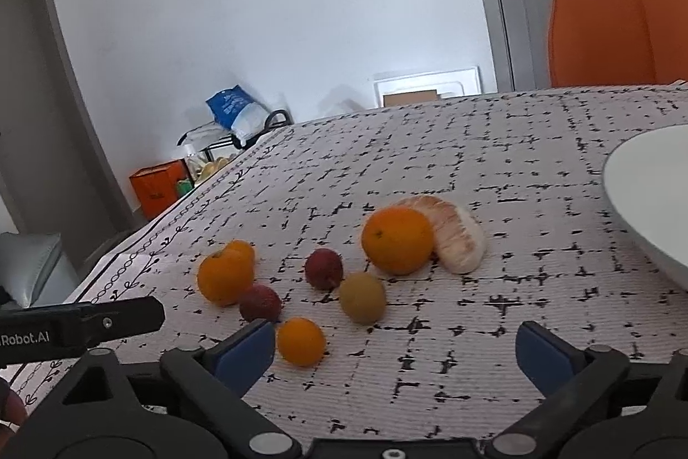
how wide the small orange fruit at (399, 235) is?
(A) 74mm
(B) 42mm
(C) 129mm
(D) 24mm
B
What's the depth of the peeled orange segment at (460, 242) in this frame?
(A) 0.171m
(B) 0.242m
B
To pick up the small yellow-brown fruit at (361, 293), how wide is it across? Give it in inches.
1.0in
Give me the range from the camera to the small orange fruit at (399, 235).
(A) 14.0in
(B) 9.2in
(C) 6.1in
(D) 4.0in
B
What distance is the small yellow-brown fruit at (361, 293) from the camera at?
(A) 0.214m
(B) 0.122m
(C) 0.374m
A
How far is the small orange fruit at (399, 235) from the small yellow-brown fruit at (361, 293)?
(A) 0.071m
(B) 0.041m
B
